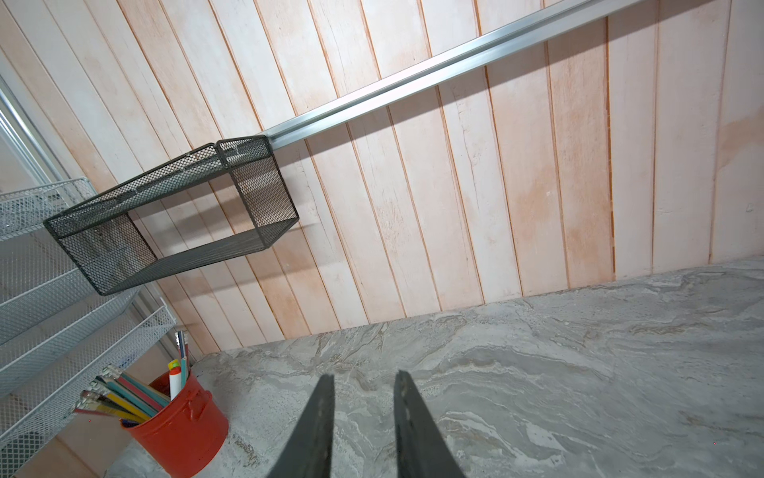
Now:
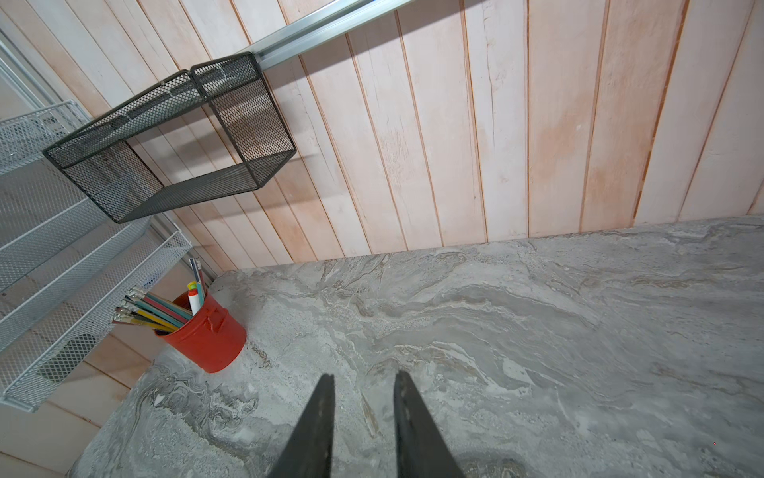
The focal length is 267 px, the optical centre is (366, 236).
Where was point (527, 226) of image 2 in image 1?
[520, 285]
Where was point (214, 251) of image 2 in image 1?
[197, 331]
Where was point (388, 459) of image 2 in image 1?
out of view
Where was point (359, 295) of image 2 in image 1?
[360, 368]
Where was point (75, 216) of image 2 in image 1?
[52, 291]
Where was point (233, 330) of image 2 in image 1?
[215, 419]
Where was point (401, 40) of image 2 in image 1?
[393, 127]
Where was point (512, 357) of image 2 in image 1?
[535, 420]
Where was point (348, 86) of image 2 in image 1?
[347, 164]
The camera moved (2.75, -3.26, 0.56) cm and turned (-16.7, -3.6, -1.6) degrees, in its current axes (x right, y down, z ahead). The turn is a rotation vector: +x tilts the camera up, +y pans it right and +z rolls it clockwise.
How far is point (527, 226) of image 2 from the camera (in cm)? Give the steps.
Same point in image 1: (520, 285)
Lens distortion: small
Corrected for the turn = (520, 285) rotated by (16.7, 3.6, 1.6) degrees = (541, 212)
Shift in x = 541 - 527 = 14 px
Pixels from centre = 541 - 366 = 175 px
Depth = (focal length * move right - pixels from centre * move ahead) / shift = (267 * 2.75 - 175 * 0.56) / 14 = (734.25 - 98) / 14 = 636.25 / 14 = 45.4 cm
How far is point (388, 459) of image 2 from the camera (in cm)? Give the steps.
Same point in image 1: out of view, so can't triangulate
Depth ≈ 30.2 cm
